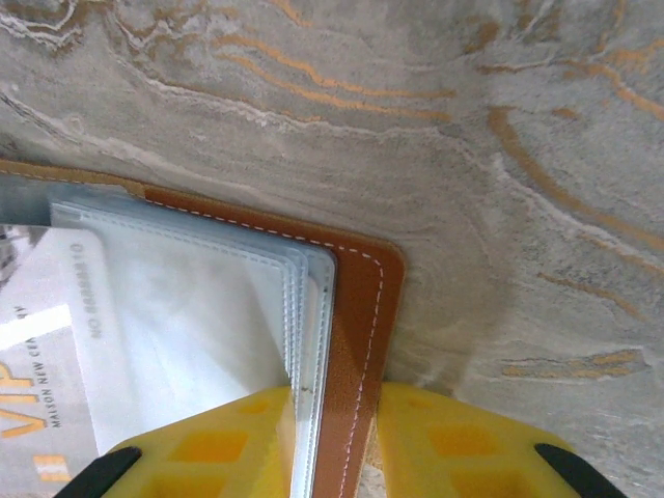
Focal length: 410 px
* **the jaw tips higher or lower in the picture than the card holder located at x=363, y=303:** lower
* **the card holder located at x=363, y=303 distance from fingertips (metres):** 0.029
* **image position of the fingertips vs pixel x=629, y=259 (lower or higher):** lower
